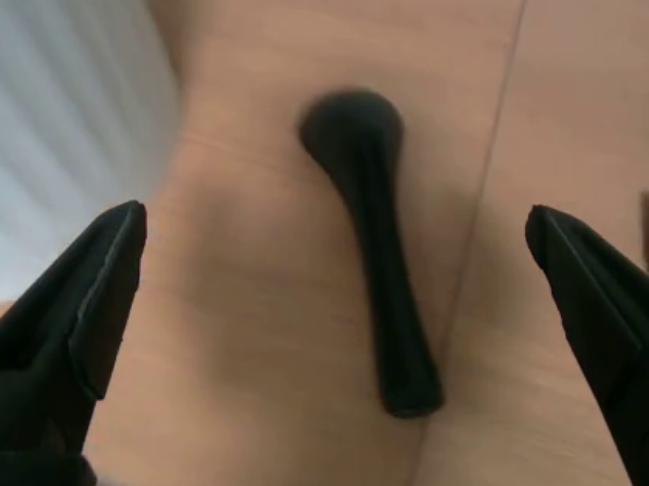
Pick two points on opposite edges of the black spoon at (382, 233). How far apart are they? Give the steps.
Actual size: about 13.3 cm
Edge pixels: (338, 92), (437, 409)
Apparent size = sqrt((437 - 338)^2 + (409 - 92)^2) = 332 px
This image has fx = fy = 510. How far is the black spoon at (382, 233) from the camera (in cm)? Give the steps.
Depth = focal length * actual size / apparent size = 510 * 13.3 / 332 = 20.4 cm
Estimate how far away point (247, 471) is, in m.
0.166
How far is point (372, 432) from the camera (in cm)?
17.1
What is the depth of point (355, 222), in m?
0.200
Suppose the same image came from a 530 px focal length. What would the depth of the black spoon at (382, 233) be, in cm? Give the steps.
Depth = focal length * actual size / apparent size = 530 * 13.3 / 332 = 21.2 cm
